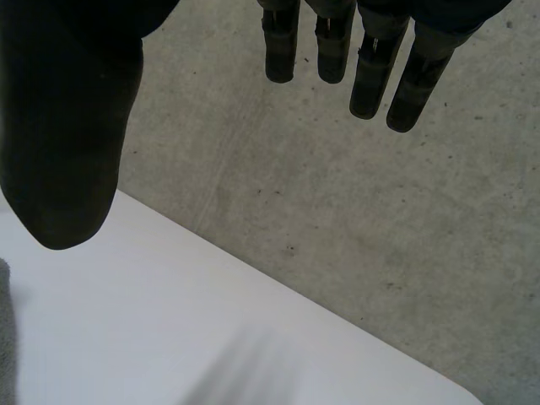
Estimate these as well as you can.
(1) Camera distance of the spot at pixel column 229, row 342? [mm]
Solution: 465 mm
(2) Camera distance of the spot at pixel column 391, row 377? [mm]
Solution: 545 mm
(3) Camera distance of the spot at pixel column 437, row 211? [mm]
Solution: 599 mm
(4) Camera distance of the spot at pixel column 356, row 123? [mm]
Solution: 623 mm
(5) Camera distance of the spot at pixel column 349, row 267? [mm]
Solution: 655 mm
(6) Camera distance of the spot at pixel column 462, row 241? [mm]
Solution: 592 mm
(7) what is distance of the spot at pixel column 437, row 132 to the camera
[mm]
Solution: 585 mm
